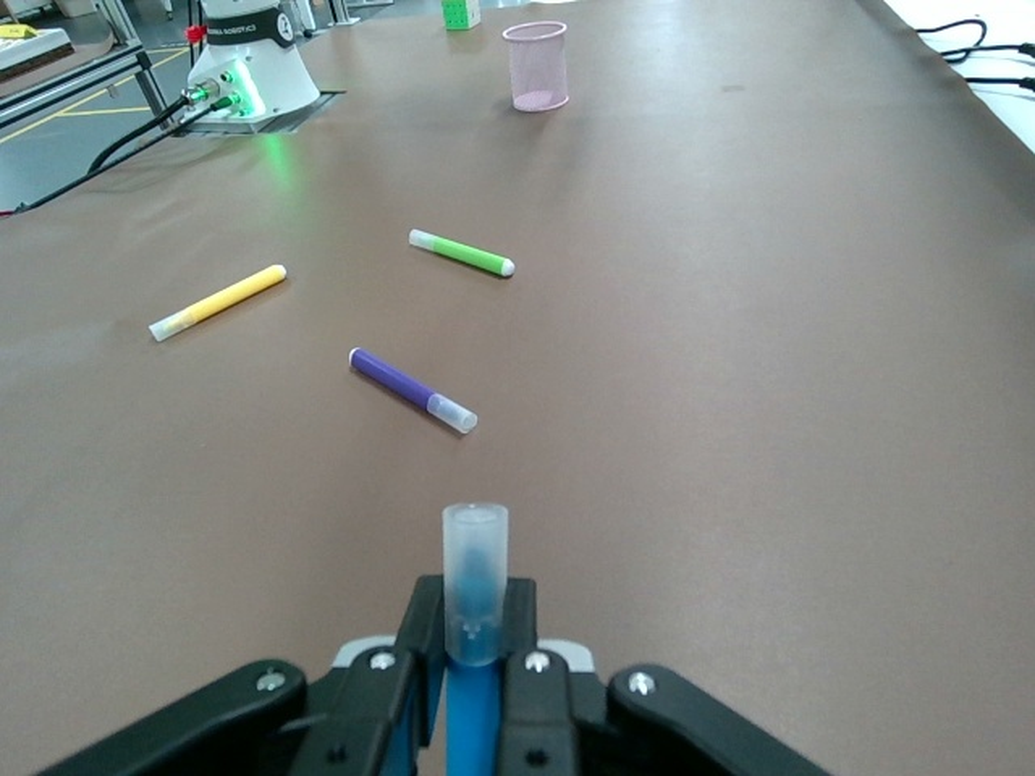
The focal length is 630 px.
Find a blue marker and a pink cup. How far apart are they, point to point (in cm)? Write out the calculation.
Blue marker: pixel (476, 590), depth ≈ 14.8 cm
Pink cup: pixel (536, 65), depth ≈ 86.9 cm
Offset across the image ≈ 50.3 cm
Depth offset = 86.9 - 14.8 = 72.1 cm
Total distance = sqrt(offset across the image^2 + depth offset^2) = sqrt(50.3^2 + 72.1^2) = 87.9 cm
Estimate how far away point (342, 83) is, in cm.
113.0
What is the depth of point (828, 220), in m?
0.580
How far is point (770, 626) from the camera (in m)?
0.300
